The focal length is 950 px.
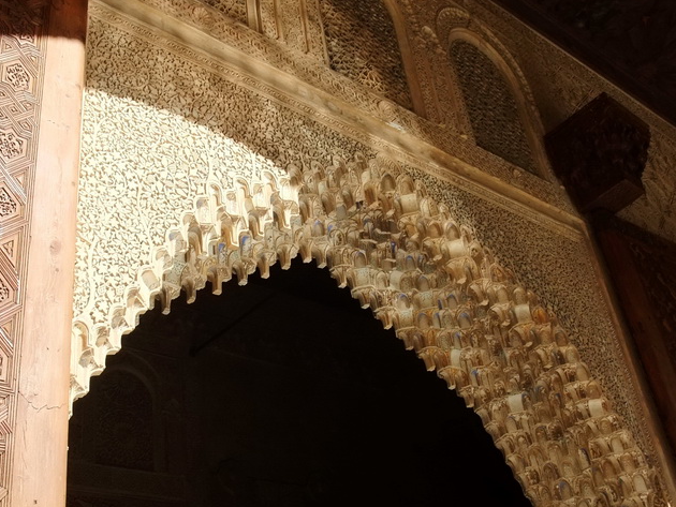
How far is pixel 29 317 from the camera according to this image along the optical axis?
6.71 feet

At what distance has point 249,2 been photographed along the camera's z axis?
3.56 m

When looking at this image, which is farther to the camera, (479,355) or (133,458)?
(133,458)

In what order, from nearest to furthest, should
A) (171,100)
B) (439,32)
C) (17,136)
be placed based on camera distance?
(17,136)
(171,100)
(439,32)

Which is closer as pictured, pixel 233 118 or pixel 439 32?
pixel 233 118

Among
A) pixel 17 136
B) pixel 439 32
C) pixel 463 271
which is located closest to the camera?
pixel 17 136

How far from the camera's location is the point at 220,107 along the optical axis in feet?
10.1

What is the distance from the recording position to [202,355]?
6063 mm

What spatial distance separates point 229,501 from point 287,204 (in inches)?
123

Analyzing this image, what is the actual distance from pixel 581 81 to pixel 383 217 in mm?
2312

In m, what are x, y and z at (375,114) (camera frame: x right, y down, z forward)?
(0.14, -0.54, 3.68)

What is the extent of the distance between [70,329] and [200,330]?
13.1ft

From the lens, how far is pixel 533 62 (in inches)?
201

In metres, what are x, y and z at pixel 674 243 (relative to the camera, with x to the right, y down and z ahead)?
(1.72, -0.05, 4.93)

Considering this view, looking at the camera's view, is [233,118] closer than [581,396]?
Yes

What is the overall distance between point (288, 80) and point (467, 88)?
1.39 m

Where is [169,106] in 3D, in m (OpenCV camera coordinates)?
(-0.51, -0.45, 2.88)

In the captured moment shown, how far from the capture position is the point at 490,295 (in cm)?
381

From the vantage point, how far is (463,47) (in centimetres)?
476

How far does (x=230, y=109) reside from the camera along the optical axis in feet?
10.2

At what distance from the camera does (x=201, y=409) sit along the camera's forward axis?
19.2 feet

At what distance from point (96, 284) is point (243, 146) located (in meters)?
0.87

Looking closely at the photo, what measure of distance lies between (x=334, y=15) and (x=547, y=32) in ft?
5.96
